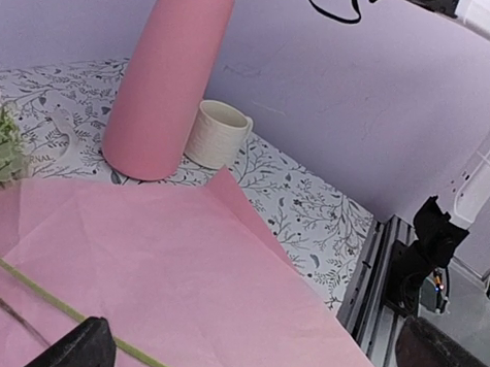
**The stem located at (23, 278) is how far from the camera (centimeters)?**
approximately 26.5 cm

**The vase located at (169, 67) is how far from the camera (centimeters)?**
approximately 39.9 cm

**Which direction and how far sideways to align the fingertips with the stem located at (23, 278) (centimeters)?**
21.4 cm to the left

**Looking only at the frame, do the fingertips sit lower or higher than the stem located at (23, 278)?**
lower

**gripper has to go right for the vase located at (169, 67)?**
nope

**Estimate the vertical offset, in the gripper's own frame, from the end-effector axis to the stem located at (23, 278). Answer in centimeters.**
12.3 cm down

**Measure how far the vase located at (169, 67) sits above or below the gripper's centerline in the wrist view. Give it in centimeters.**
1.8 cm up

